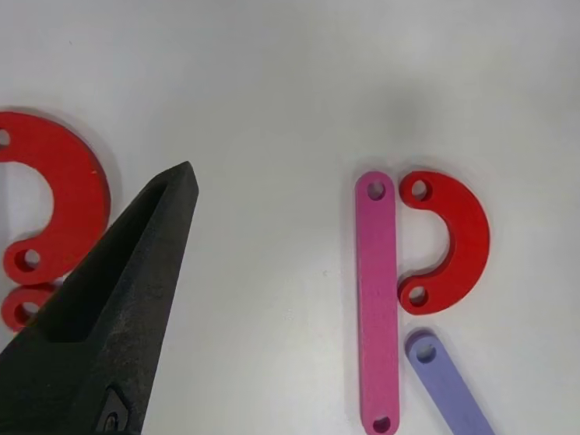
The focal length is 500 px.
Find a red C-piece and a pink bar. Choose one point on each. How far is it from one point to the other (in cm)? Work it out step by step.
Red C-piece: at (446, 199), depth ≈ 24.2 cm
Pink bar: at (374, 186), depth ≈ 23.7 cm
Gap in the image plane ≈ 3.6 cm
Depth gap = 24.2 - 23.7 = 0.5 cm
Total distance = √(gap in the image plane² + depth gap²) = √(3.6² + 0.5²) = 3.6 cm
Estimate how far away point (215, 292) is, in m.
0.23
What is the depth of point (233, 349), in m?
0.23
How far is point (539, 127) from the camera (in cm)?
25.2
